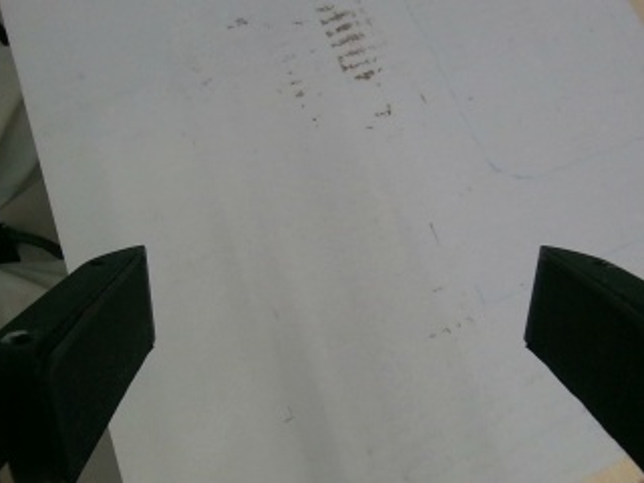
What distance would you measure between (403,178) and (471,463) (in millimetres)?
192

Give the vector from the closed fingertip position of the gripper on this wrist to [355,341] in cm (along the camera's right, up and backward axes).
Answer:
(1.8, -5.7, -16.9)

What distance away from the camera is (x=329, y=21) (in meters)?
0.342

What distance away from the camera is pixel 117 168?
285 mm

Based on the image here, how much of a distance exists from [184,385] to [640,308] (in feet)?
0.791

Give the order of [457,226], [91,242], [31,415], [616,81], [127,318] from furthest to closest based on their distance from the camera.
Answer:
[616,81] > [457,226] > [91,242] > [127,318] > [31,415]

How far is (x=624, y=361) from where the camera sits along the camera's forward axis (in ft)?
0.244

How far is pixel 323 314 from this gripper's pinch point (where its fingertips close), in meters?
0.175

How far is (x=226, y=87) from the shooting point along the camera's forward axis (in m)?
0.313

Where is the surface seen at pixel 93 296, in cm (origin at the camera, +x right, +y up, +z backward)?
(-3.9, -1.0, -7.3)

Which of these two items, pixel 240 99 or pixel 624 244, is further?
pixel 624 244

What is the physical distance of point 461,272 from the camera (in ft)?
1.007

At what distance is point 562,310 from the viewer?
0.088m

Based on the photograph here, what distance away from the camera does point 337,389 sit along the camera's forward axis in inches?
10.72

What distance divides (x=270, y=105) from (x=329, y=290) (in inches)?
5.51

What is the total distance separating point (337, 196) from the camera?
306mm

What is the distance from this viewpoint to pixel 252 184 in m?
0.298

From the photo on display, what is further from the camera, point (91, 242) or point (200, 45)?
point (200, 45)

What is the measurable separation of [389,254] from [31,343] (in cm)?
25.7

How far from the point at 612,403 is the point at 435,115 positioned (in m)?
0.289

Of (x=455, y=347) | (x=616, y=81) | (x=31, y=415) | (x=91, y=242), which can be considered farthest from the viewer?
(x=616, y=81)

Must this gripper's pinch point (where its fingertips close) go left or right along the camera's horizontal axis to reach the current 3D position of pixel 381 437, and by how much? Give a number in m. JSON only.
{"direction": "right", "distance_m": 0.033}

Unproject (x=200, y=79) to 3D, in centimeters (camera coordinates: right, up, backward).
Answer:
(-8.8, 11.7, -31.1)

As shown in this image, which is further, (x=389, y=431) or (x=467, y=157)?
(x=467, y=157)

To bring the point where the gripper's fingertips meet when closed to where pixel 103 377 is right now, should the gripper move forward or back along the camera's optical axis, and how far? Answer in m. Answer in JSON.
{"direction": "back", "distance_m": 0.040}

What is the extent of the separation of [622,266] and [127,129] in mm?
367

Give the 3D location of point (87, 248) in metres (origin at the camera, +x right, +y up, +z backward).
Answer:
(-0.149, -0.004, -0.269)
